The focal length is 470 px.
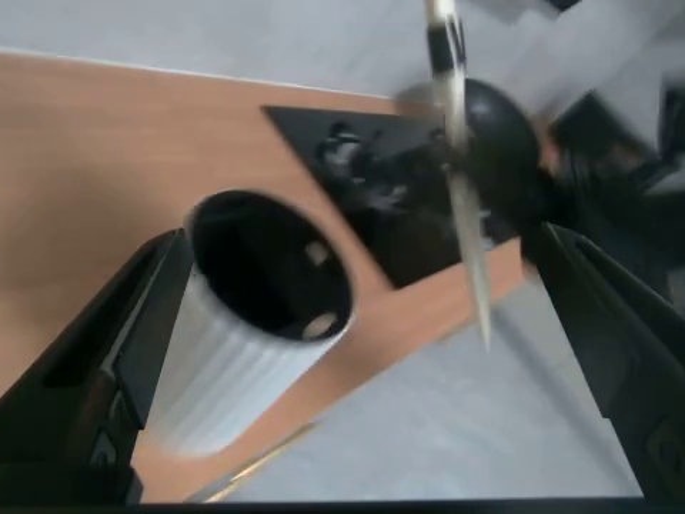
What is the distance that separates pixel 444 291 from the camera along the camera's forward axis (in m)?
0.81

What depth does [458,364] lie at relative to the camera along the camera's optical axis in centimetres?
201.7

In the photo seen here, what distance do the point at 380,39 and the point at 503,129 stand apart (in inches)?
15.21

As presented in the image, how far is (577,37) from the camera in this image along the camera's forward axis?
4.694 feet

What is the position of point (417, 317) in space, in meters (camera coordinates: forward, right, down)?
(0.721, 0.115, 0.094)

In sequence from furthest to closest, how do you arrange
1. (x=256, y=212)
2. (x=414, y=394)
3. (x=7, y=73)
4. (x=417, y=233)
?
(x=414, y=394)
(x=417, y=233)
(x=7, y=73)
(x=256, y=212)

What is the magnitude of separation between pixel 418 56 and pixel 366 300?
723 mm

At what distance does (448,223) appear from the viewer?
966mm

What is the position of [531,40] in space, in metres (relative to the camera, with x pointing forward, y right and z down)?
(1.294, 0.522, -0.598)

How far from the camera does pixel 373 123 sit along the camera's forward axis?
1033 mm

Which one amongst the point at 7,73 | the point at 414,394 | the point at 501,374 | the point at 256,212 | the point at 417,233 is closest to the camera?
the point at 256,212

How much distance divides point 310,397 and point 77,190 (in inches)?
13.37

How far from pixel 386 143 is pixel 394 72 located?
0.765 feet

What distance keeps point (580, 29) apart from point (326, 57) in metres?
0.91

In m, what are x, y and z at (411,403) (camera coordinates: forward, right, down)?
(1.728, 0.256, 0.546)

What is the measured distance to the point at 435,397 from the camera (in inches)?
71.86

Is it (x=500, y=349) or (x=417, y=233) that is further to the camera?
(x=500, y=349)

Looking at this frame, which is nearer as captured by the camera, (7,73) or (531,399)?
(7,73)

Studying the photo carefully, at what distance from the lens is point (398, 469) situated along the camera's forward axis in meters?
1.53

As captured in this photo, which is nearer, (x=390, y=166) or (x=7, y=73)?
(x=7, y=73)

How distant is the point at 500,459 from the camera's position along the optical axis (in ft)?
6.22

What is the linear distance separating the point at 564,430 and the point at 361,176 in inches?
80.41

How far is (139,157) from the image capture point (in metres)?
0.58
